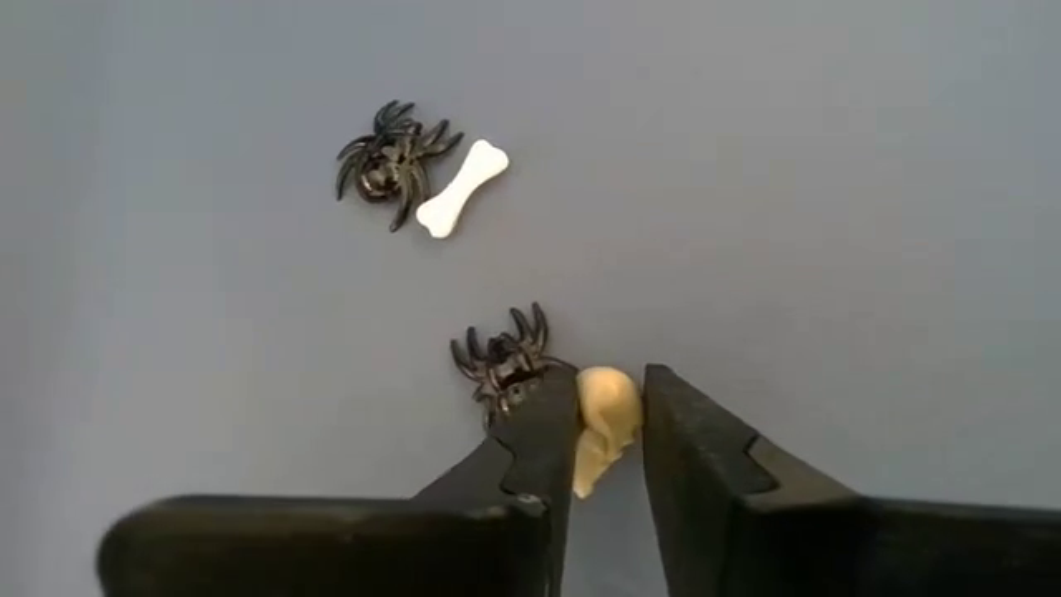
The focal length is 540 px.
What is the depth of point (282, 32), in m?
0.14
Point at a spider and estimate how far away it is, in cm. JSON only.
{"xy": [382, 158], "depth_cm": 13.1}
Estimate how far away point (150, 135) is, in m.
0.14
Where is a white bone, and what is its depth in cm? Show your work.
Pixel: (484, 165)
Endpoints: (427, 228), (496, 148)
Span in pixels = √((496 − 427)² + (228 − 148)²) = 106 px
Actual span ≈ 2.5 cm
Distance from the camera = focal length × actual span / span in pixels = 540 × 2.5 / 106 = 12.7 cm
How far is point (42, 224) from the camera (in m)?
0.14
